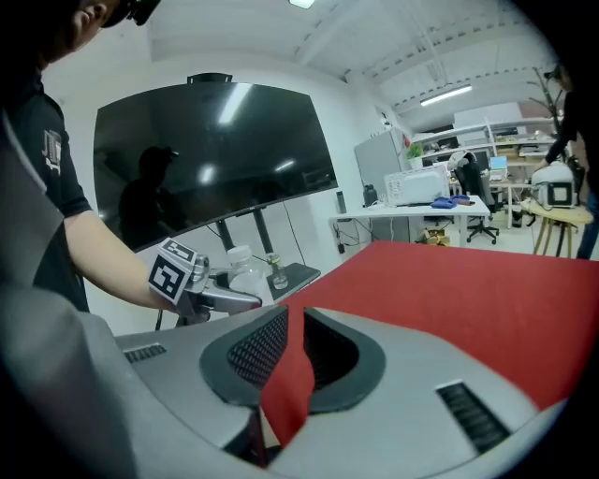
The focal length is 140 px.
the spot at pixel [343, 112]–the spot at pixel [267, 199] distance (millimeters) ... 1776
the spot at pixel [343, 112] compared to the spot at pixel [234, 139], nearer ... spot at pixel [234, 139]
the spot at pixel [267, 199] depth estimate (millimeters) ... 659
